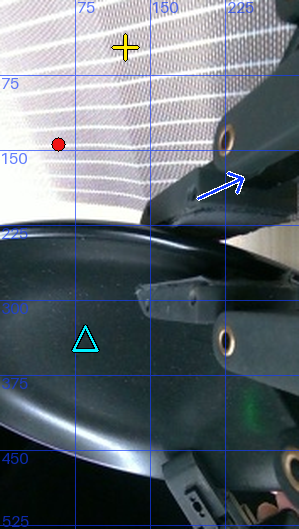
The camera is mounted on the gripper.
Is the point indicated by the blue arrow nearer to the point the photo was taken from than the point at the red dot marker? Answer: yes
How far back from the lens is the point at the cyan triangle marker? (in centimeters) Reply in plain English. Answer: I'd estimate 18.1cm.
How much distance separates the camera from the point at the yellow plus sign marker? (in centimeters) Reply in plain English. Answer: Close to 21.4cm.
